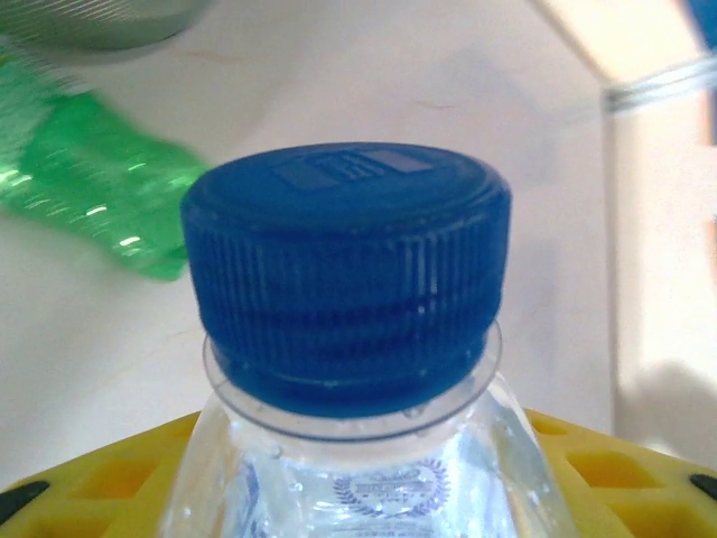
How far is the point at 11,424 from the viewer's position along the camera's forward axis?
18.9cm

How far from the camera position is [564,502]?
0.202 ft

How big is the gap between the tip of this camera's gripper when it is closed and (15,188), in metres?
0.15

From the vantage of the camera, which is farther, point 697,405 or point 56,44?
point 697,405

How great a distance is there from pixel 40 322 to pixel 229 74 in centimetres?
17.5

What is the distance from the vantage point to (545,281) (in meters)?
0.53

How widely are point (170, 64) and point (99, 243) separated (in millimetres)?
129

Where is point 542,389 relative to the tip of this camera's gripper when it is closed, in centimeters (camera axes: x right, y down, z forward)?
(21.1, 10.5, 41.4)

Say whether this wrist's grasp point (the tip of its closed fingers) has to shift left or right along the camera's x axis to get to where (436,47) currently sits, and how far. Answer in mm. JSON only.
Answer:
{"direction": "right", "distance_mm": 73}

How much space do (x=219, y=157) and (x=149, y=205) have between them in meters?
0.10

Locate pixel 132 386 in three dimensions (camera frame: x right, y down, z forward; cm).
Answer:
(-11.5, 6.0, 22.2)

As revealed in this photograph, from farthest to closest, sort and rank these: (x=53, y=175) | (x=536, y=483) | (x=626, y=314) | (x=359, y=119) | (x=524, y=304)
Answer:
(x=626, y=314), (x=524, y=304), (x=359, y=119), (x=53, y=175), (x=536, y=483)

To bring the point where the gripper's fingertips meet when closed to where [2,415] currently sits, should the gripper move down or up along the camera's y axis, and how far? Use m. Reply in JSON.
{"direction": "down", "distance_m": 0.028}

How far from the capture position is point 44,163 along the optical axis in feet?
0.51

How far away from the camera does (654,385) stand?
2.212ft

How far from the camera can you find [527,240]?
20.03 inches

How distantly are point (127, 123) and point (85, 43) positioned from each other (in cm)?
6.1

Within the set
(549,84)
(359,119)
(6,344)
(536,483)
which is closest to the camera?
(536,483)

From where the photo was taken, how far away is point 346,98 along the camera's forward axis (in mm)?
338

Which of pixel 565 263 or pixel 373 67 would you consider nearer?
pixel 373 67

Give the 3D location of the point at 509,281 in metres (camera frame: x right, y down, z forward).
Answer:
(0.162, 0.015, 0.475)

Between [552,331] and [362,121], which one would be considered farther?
[552,331]

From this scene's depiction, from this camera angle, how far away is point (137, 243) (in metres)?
0.18

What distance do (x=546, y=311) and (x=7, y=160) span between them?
51.9cm

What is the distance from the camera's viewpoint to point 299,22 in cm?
31.3

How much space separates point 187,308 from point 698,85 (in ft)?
2.74

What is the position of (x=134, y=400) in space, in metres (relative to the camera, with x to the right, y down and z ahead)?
(-0.114, 0.067, 0.223)
